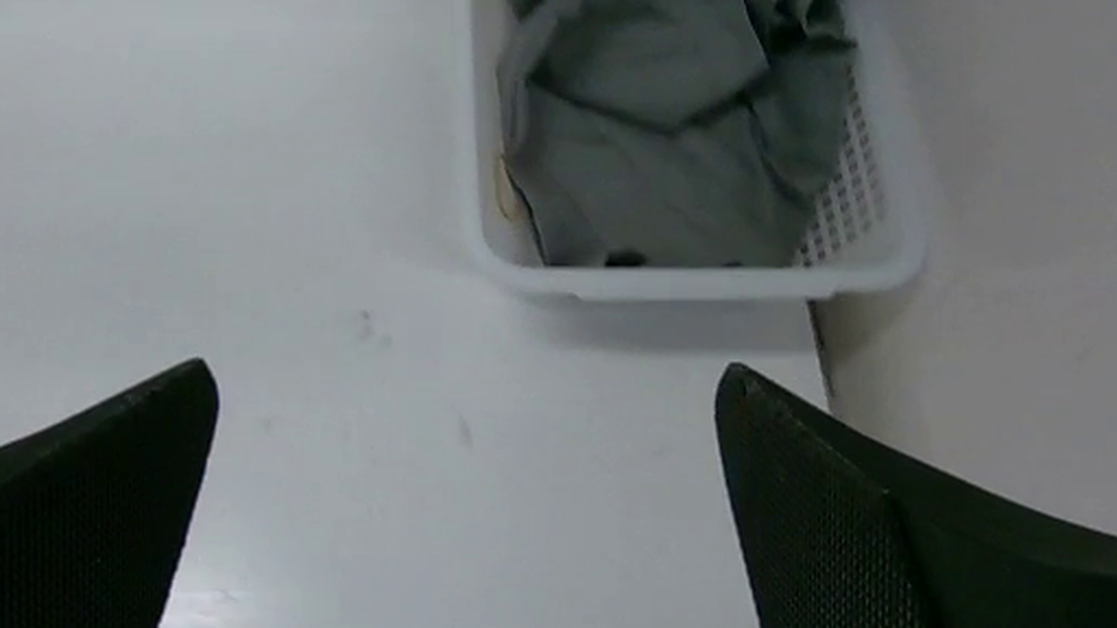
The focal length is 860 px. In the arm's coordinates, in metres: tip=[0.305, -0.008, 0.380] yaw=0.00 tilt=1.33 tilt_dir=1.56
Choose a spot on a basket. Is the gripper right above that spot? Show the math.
Basket: at (862, 243)
Where the gripper would land: (449, 591)
Error right in the image ≈ 0.243 m
Error up in the image ≈ 0.195 m
Image right, in the arm's axes = (cos(yaw), sin(yaw)) = (cos(0.00), sin(0.00)) = (1.000, 0.000)
Image up, in the arm's axes = (-sin(yaw), cos(yaw)) = (0.000, 1.000)
Move = error right * image right + error up * image up = 0.243 * (1.000, 0.000) + 0.195 * (0.000, 1.000) = (0.243, 0.195) m
Goal = tip + move = (0.305, -0.008) + (0.243, 0.195) = (0.548, 0.187) m
Distance to move = sqrt(0.243^2 + 0.195^2) = 0.312 m
Lined up (within 0.02 m)? 0.312 >= 0.02, so no
